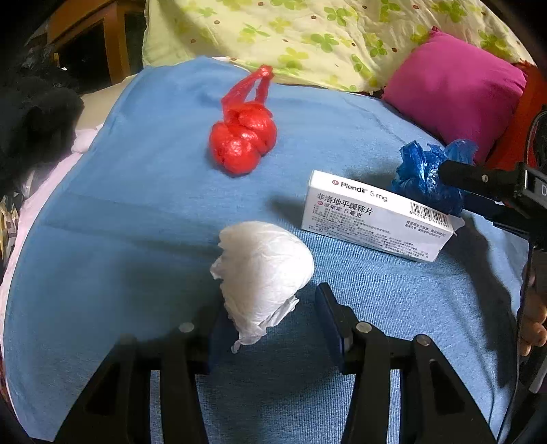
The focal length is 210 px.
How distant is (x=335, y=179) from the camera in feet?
0.383

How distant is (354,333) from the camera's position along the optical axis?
7.4 cm

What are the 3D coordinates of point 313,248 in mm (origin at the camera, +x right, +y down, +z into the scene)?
(27, 10, 140)

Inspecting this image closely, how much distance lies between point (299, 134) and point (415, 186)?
15.8cm

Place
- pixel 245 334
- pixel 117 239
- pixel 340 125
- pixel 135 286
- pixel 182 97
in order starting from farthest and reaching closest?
pixel 182 97
pixel 340 125
pixel 117 239
pixel 135 286
pixel 245 334

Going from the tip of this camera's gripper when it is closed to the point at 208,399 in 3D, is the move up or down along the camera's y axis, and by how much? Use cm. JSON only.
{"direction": "down", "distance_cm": 5.2}

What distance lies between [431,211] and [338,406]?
0.130 m

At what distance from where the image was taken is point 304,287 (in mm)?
125

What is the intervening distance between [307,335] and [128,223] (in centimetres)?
16.1

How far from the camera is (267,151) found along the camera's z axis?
193 millimetres

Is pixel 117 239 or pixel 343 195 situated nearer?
pixel 343 195

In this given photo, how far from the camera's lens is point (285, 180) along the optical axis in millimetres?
184

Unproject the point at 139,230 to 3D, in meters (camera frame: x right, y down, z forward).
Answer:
(-0.106, -0.003, 0.144)

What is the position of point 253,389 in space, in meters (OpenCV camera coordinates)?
(-0.010, 0.081, 0.088)

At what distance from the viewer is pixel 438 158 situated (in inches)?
4.72

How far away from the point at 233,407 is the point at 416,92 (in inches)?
23.87

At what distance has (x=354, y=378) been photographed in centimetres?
9.0

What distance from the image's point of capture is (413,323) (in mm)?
106

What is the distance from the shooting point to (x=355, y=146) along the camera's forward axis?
0.753 ft

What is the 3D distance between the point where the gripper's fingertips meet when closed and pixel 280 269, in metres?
0.045

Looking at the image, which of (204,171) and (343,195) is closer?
(343,195)

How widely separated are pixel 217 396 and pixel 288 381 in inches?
1.52

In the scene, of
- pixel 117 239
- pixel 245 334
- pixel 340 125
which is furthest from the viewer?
pixel 340 125

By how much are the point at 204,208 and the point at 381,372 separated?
0.511ft

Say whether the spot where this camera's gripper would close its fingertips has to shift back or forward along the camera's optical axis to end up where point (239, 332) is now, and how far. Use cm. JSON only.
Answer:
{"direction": "back", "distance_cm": 3.6}

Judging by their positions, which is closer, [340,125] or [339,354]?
[339,354]

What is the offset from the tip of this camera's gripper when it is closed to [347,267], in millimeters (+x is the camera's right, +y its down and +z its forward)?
(50, -13, 2)
